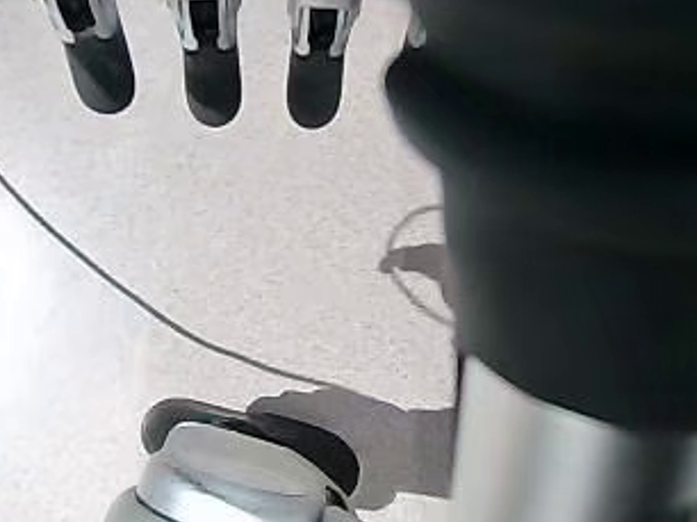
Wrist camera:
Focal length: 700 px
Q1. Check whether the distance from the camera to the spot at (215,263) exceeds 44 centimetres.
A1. yes

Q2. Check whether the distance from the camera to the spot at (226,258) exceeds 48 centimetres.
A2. yes

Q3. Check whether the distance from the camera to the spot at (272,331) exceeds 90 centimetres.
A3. no

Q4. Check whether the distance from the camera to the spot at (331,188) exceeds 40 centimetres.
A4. yes

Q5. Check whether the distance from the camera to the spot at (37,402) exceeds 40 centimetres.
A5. yes

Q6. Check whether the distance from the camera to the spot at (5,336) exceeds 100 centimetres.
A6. no

